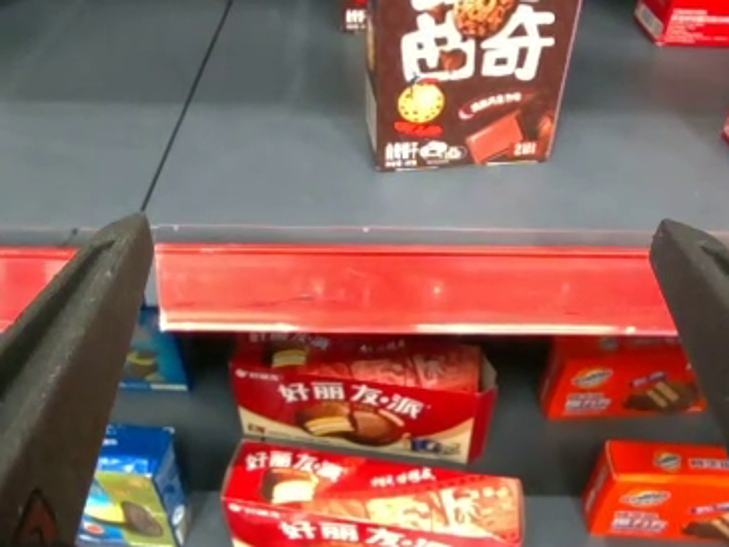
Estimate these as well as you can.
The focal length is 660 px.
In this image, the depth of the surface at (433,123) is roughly 30.3 centimeters.
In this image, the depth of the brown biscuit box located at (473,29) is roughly 27.6 centimeters.
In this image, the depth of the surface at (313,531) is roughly 52.4 centimeters.
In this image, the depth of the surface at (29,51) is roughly 42.7 centimeters.
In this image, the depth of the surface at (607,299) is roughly 28.4 centimeters.
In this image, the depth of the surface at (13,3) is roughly 48.7 centimeters.
